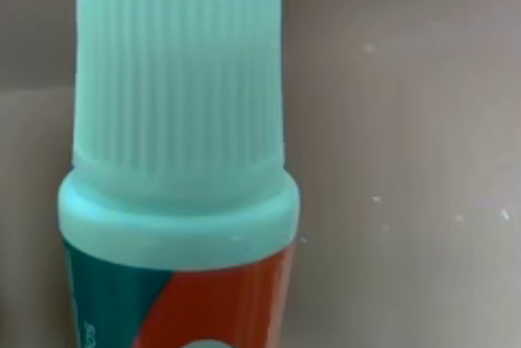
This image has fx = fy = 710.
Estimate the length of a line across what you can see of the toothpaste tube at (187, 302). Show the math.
Actual size ≈ 1.8 cm
Endpoints: (76, 302), (282, 302)
Apparent size = 282 − 76 = 206 px
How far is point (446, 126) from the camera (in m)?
0.169
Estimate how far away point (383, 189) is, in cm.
16.7
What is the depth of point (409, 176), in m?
0.168
